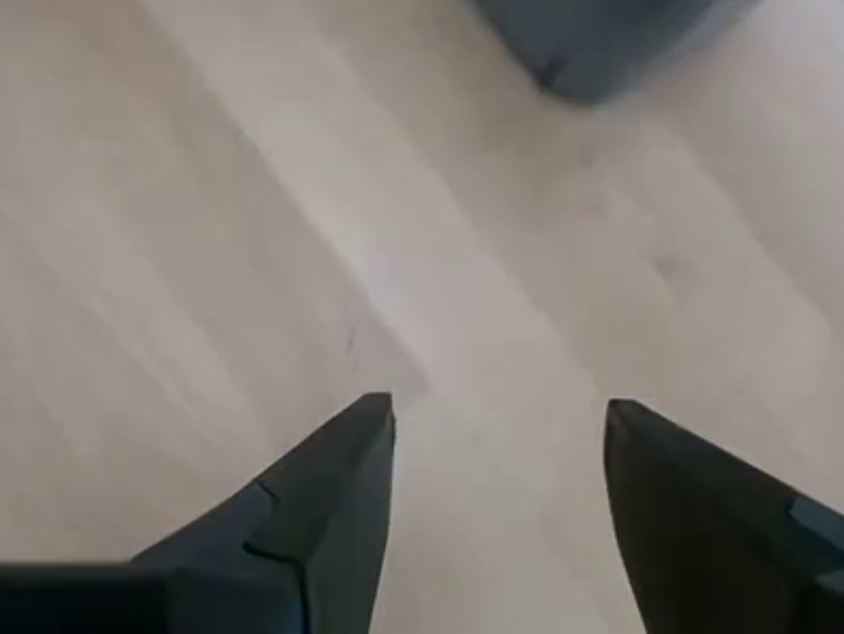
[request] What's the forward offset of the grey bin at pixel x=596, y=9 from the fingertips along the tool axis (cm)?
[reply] 13.3 cm
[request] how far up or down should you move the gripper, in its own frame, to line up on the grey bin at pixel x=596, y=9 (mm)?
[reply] up by 65 mm
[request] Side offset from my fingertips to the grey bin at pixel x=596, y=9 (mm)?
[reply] right by 37 mm
